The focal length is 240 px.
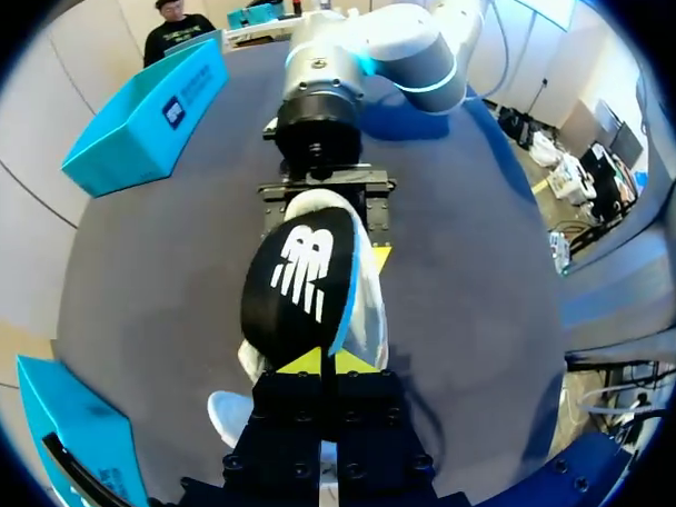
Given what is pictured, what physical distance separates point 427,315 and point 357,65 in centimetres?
30.2

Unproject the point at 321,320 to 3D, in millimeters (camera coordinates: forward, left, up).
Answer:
(102, 7, -30)

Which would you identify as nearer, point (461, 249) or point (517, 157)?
point (461, 249)

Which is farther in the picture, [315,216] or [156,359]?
[156,359]

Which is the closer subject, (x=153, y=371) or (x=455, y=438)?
(x=455, y=438)

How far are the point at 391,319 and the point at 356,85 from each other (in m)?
0.25

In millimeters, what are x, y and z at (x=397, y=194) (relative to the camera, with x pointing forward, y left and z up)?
(293, -78, 77)

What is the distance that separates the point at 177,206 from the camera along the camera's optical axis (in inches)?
11.57

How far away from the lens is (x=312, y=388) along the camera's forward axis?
3.00 inches

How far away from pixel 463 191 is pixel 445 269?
0.13 m

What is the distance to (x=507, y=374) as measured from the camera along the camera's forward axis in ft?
0.67

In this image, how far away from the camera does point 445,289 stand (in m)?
0.25

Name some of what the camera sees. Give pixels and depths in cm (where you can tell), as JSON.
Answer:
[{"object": "black insole", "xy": [304, 280], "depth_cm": 11.2}, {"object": "shoe", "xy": [368, 318]}]

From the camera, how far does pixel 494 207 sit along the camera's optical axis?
28.8 centimetres

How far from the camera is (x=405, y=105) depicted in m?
0.37

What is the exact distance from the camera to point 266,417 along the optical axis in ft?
0.20

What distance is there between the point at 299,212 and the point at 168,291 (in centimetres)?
22.7

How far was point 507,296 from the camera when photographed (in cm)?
24.1
